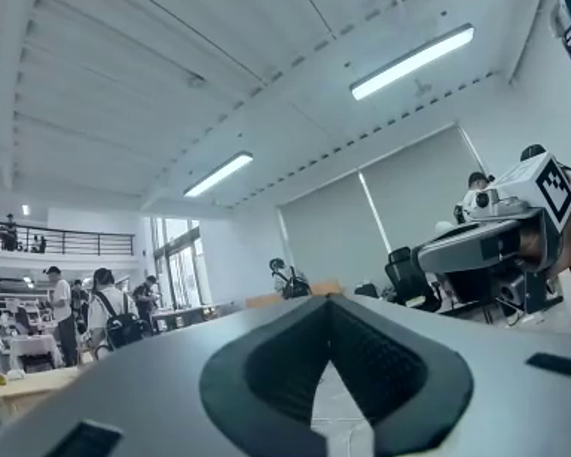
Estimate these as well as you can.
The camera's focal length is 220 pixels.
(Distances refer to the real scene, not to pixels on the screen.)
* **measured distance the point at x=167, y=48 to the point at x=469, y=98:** 359.3 centimetres
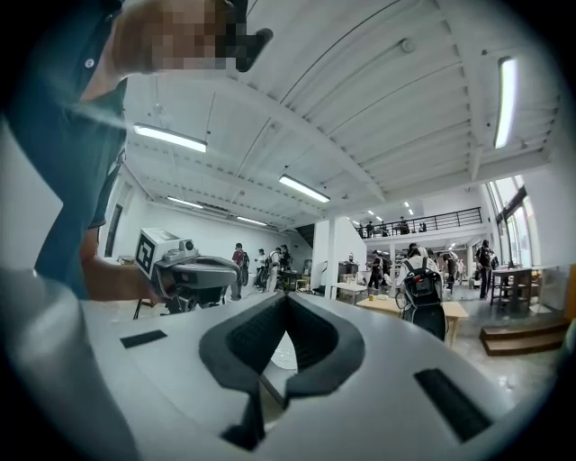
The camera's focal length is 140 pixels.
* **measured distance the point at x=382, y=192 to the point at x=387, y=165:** 87.8 centimetres
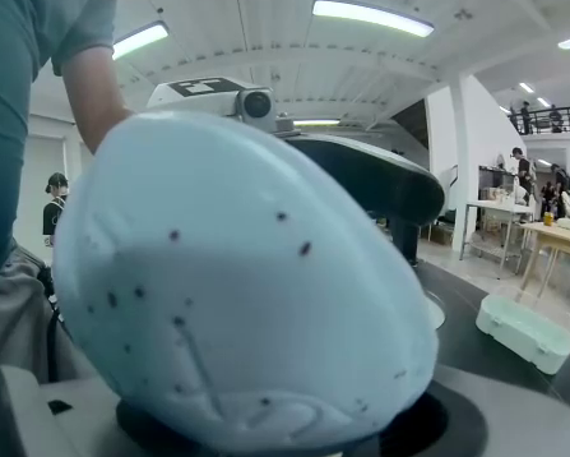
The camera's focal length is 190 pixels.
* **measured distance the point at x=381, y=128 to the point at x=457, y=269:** 424.2 centimetres
